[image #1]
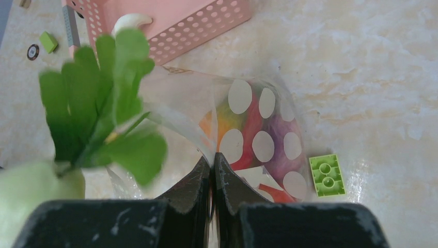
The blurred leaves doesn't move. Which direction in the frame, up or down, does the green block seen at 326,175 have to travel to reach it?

up

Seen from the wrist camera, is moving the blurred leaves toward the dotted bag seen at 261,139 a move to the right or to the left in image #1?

right

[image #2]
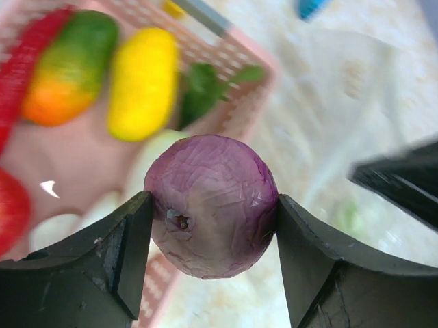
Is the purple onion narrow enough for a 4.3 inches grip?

yes

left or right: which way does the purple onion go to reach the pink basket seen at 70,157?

left

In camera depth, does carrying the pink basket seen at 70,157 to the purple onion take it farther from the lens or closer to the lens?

closer

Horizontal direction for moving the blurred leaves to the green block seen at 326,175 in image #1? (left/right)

right

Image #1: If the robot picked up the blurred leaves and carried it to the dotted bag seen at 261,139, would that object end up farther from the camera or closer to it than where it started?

farther

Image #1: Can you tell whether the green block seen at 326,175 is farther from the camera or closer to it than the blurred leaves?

farther

